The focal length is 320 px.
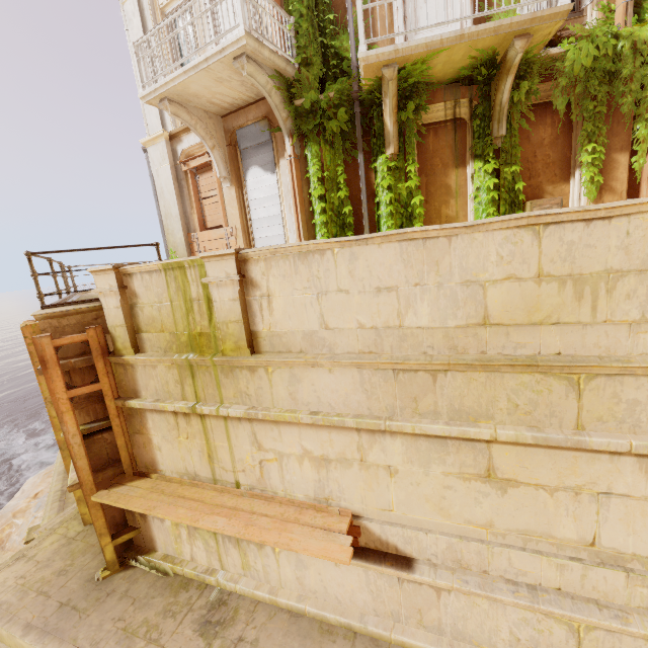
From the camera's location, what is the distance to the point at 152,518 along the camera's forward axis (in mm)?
6203

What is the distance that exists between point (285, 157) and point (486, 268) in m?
6.91

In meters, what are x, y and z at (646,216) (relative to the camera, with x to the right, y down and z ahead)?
(2.97, -0.99, 2.98)

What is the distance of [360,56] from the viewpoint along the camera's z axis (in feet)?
20.0

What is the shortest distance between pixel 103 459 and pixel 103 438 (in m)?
0.40

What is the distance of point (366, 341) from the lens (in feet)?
13.9

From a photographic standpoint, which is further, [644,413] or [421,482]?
[421,482]

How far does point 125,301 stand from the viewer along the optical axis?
18.0 feet

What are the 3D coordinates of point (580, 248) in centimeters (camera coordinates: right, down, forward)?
(254, -75, 321)

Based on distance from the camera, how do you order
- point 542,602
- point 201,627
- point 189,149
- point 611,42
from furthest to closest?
point 189,149 > point 611,42 > point 201,627 > point 542,602

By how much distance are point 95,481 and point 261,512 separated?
342cm

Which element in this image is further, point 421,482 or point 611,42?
point 611,42

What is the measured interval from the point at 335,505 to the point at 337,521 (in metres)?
0.28

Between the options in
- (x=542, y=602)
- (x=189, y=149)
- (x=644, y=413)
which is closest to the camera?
(x=644, y=413)

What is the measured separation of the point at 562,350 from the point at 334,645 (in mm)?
5135

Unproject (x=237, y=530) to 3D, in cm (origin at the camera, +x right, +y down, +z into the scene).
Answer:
(-125, 297, 468)

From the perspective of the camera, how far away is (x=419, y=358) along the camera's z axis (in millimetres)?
3912

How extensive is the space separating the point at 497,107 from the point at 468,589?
8.73m

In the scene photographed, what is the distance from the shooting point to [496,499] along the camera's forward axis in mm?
3998

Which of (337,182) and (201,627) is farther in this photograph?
(337,182)

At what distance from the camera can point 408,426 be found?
4027 mm

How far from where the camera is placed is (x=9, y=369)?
3909 centimetres

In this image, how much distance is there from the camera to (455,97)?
24.1 feet
